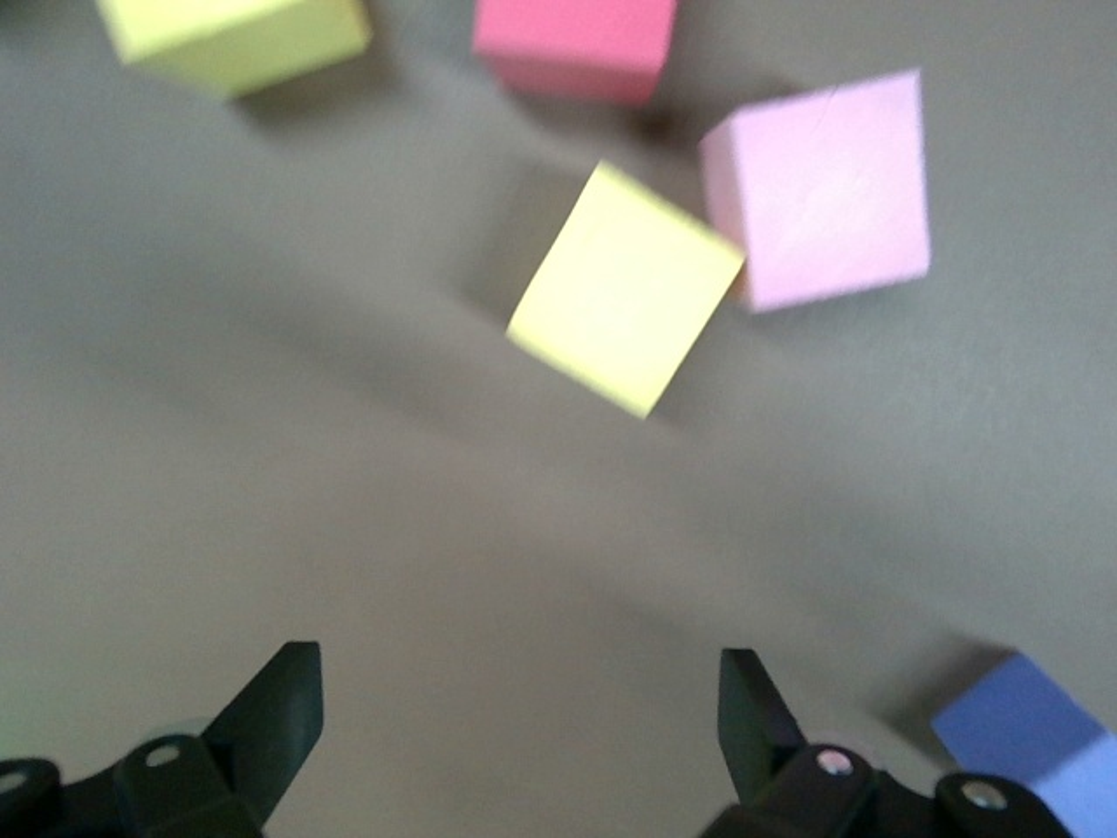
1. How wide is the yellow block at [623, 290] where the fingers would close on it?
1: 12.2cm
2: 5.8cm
2: 5.8cm
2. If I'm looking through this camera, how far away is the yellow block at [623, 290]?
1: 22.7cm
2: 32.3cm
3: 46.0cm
1: 22.7cm
